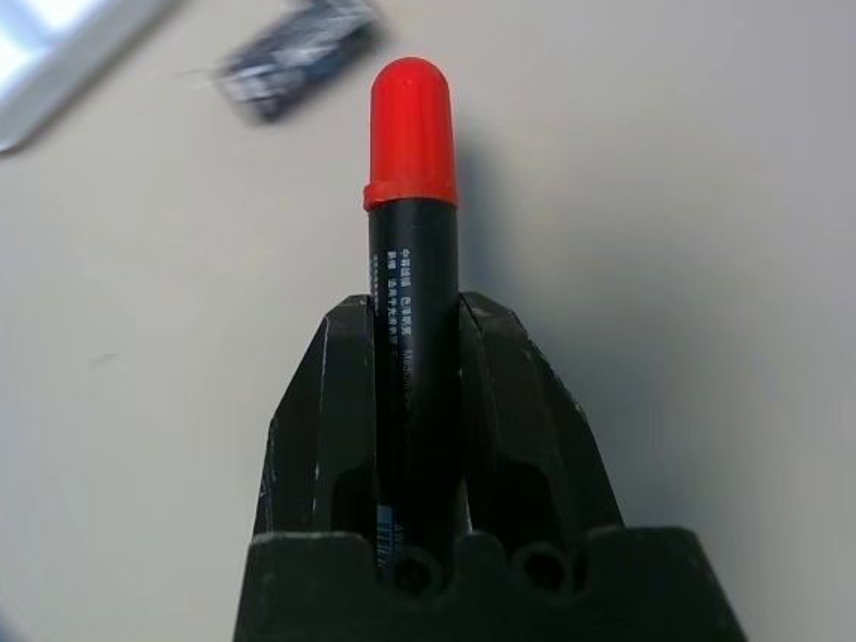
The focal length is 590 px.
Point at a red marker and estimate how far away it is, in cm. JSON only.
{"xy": [413, 146], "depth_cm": 11.0}
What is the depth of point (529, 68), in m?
0.171
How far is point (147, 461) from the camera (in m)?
0.165
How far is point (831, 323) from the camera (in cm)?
16.2
